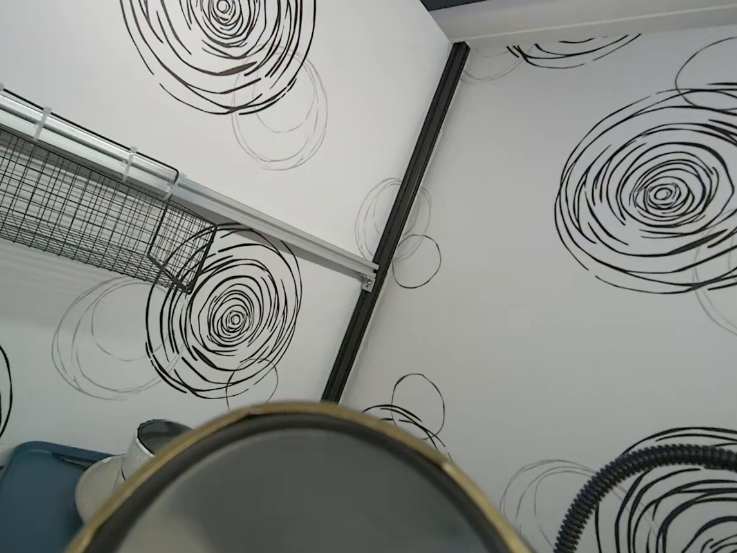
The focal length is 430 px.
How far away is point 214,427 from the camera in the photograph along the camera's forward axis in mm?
99

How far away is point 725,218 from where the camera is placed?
0.692 meters

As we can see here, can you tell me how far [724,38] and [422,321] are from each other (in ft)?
2.098

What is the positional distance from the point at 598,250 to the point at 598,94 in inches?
10.55

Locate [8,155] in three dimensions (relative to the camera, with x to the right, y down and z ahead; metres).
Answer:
(-0.437, -0.137, 0.451)

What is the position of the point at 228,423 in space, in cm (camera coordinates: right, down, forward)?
(-3.4, 3.2, 10.0)

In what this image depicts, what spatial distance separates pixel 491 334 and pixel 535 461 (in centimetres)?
19.9

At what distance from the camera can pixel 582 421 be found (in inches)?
29.07

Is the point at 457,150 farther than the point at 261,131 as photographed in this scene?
Yes

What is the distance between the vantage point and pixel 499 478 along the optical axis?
0.788 meters

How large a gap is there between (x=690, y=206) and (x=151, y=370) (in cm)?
86.7

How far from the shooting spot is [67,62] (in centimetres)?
47.3

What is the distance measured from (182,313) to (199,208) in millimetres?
172

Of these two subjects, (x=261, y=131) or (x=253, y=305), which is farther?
(x=253, y=305)

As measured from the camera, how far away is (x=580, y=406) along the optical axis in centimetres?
74.4

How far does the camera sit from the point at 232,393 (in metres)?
0.818

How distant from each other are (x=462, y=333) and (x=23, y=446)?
2.436ft

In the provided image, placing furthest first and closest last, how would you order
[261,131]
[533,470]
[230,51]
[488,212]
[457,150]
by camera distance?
[457,150], [488,212], [533,470], [261,131], [230,51]

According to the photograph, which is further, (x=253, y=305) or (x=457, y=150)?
(x=457, y=150)

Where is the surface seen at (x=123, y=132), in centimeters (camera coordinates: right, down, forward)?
(-34.4, -18.7, 54.3)

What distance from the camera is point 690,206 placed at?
717mm

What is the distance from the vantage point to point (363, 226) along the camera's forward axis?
951 mm

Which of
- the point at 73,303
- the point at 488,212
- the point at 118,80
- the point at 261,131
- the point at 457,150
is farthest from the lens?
the point at 457,150
